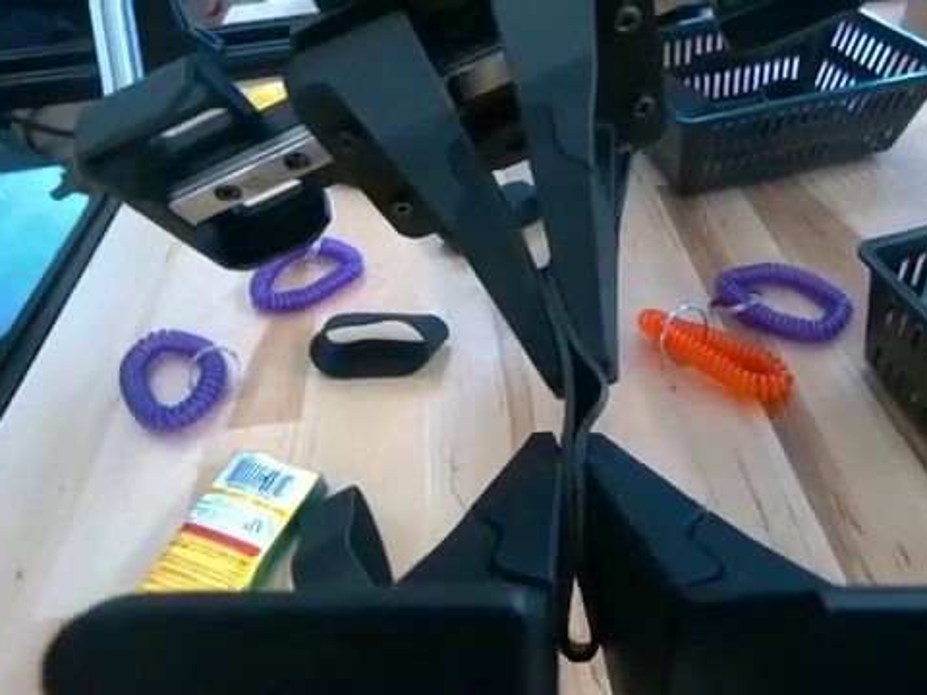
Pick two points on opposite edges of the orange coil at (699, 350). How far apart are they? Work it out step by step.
True span: about 6.3 cm
Opposite edges: (640, 325), (791, 389)
Span in the image = sqrt((791 - 640)^2 + (389 - 325)^2) = 164 px
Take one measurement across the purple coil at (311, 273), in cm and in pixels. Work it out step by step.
True span: about 5.6 cm
Opposite edges: (254, 302), (358, 251)
Span in the image = sqrt((358 - 254)^2 + (302 - 251)^2) = 116 px
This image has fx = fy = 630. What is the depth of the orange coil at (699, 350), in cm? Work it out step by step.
Distance = focal length * true span / span in the image = 630 * 6.3 / 164 = 24.2 cm
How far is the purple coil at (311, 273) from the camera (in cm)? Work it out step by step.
Distance = focal length * true span / span in the image = 630 * 5.6 / 116 = 30.4 cm
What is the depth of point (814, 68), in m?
0.395
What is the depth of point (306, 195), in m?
0.174
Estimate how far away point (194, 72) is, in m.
0.135
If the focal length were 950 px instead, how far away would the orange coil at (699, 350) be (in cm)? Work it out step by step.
Distance = focal length * true span / span in the image = 950 * 6.3 / 164 = 36.5 cm
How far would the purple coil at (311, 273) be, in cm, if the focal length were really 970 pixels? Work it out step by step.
Distance = focal length * true span / span in the image = 970 * 5.6 / 116 = 46.8 cm
